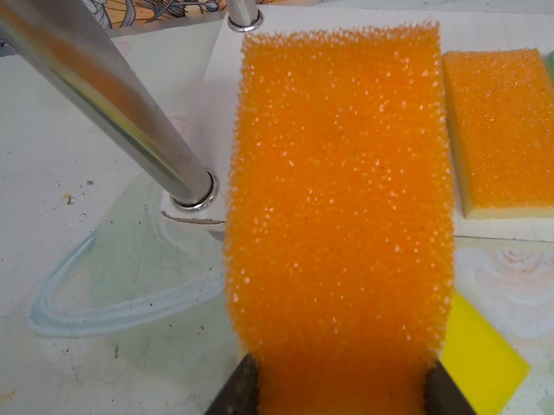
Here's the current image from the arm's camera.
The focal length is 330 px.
Q1. does the orange sponge at 339,185 sit further than 200 mm away from the lens
A1. No

Q2. Determine whether the point at 101,304 is positioned farther from the camera than the point at 195,12.
A2. No

Q3. How far does the camera sit from the shelf at 519,26? Report lengths in mm. Digits only.
A3. 238

Q4. How far do you reckon the orange sponge at 339,185 is from the shelf at 519,26? Report lengths in mm. Digits only.
A4. 266

Q5. Who's closer to the camera, the point at 198,322 or the point at 261,334?
A5. point at 261,334

